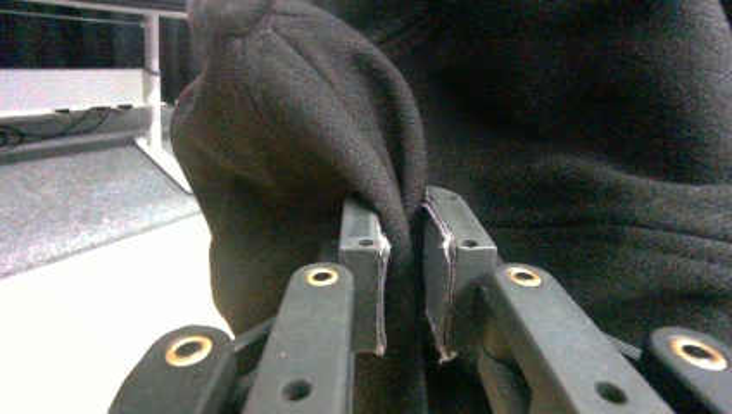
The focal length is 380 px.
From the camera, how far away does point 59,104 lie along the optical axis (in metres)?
1.392

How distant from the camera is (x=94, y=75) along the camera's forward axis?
1429 millimetres

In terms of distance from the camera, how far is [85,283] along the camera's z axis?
1.077m

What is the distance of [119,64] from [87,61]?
12.4cm

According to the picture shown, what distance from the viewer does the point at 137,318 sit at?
1.031 metres

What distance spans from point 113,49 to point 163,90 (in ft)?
0.927

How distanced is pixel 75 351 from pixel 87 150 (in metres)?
1.022

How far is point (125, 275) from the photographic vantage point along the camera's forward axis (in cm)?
114.3

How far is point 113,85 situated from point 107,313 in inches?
37.90

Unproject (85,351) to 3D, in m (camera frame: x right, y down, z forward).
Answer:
(-0.694, 0.355, 0.919)

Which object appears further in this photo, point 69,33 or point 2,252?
point 69,33

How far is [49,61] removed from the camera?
5.019ft

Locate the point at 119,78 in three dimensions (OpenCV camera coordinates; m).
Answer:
(-0.990, -0.519, 1.495)

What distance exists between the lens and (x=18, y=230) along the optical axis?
3.763ft

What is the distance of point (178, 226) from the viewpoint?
138.7 cm

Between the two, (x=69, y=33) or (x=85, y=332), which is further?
(x=69, y=33)
